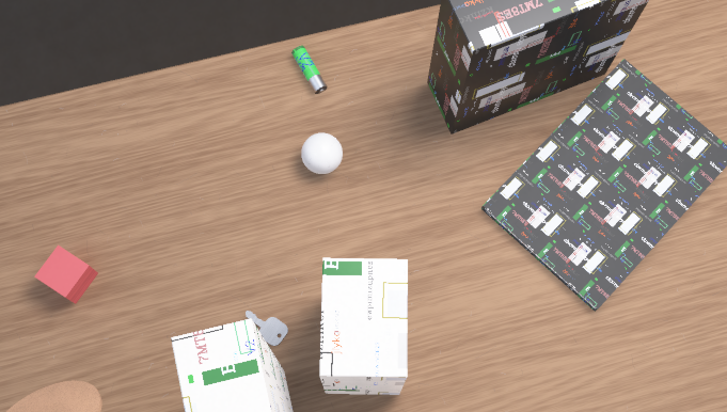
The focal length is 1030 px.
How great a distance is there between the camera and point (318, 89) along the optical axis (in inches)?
40.18

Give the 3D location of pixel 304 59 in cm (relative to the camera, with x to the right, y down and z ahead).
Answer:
(-5.8, -14.6, 102.7)

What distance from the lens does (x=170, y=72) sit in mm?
1038

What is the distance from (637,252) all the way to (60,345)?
550 mm

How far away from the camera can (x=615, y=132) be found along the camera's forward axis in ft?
3.315

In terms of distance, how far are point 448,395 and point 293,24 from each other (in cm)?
97.9

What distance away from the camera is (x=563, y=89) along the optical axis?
102.9 centimetres

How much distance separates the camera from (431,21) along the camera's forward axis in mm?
1055

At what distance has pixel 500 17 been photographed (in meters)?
0.834

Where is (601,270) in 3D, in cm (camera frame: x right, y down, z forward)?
(22.6, 6.1, 97.4)

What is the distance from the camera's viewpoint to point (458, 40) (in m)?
0.856

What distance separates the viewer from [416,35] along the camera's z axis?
1050 mm

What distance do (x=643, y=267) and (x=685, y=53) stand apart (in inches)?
9.09

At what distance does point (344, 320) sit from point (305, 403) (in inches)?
6.74

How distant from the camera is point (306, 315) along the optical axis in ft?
3.196

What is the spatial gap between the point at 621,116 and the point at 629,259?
0.475ft

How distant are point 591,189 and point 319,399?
0.329 metres

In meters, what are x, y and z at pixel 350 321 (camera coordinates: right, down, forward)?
(-0.010, 0.091, 0.813)
